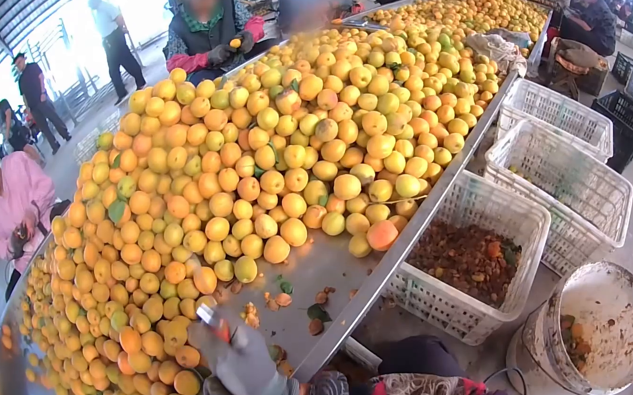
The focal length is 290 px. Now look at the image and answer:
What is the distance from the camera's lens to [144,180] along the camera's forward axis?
53.9 cm

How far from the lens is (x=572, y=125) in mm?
979

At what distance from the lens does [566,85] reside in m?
1.34

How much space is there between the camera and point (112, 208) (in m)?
0.49

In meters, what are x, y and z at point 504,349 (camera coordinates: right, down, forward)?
(0.526, 0.446, 0.627)

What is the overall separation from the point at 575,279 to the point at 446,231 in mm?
476

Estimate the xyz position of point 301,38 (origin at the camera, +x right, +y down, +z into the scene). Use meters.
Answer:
(-0.113, -0.829, 1.362)

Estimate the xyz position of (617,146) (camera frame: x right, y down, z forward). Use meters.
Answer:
(1.514, -0.306, 0.870)

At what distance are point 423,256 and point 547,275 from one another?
0.47 metres

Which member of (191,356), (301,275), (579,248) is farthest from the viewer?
(579,248)

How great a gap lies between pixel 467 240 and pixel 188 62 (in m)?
1.43

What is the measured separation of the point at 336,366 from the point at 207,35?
1533 millimetres

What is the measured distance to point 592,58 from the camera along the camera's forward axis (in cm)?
110.9

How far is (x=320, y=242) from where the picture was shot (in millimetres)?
549

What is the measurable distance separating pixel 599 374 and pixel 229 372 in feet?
2.79

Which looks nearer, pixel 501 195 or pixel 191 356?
pixel 191 356

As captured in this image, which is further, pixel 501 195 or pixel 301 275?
pixel 501 195

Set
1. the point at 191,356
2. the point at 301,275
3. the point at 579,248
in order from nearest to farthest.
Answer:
1. the point at 191,356
2. the point at 301,275
3. the point at 579,248

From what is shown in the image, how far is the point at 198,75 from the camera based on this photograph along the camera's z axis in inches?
54.77

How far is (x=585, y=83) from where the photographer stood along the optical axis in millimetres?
1354

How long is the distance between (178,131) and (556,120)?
1.56 m

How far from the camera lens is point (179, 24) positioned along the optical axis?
1190 mm
